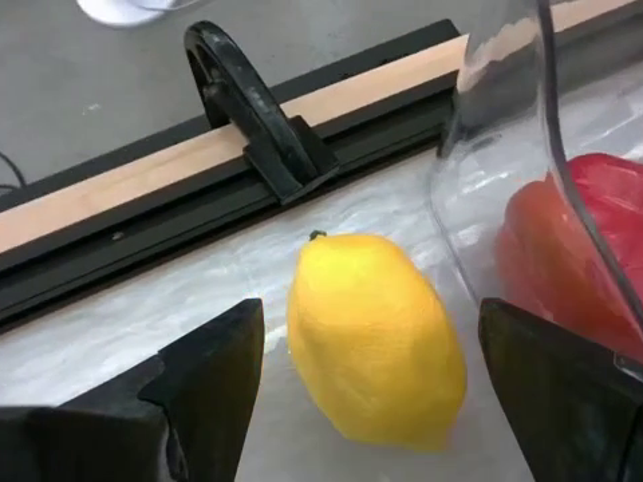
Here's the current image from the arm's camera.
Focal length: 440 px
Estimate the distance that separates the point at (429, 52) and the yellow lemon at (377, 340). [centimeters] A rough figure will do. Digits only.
13
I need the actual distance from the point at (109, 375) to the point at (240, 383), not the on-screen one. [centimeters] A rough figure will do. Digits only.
9
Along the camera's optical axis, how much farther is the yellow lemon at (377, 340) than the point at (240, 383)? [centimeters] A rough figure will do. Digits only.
2
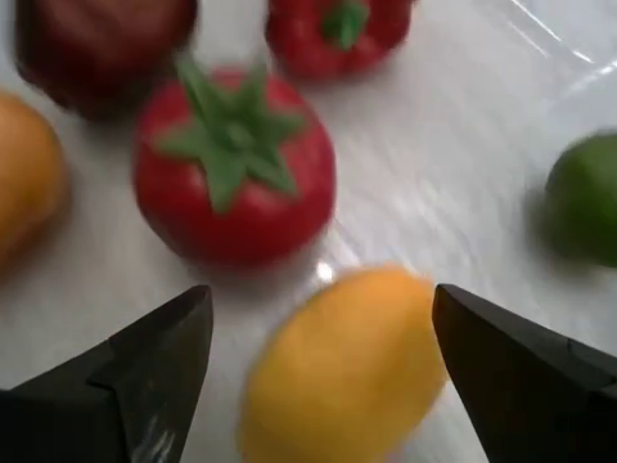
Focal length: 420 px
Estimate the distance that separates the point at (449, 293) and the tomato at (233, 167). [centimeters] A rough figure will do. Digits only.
6
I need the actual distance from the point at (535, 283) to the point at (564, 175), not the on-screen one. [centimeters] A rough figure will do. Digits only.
4
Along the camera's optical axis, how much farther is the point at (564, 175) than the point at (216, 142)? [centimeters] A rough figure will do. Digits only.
5
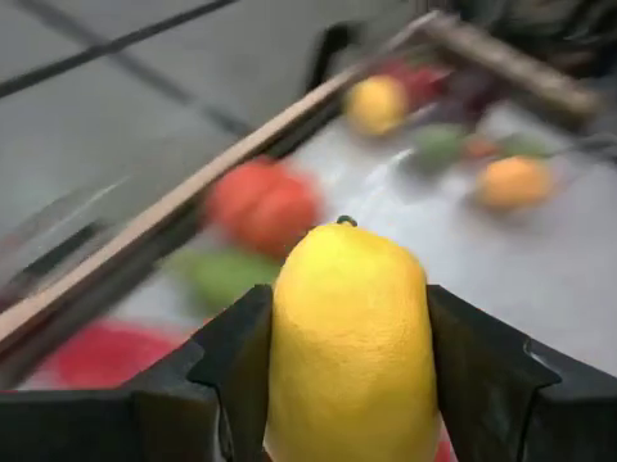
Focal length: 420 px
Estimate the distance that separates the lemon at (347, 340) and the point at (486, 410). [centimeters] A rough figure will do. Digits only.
3
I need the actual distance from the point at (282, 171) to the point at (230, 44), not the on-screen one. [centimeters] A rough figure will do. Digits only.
199
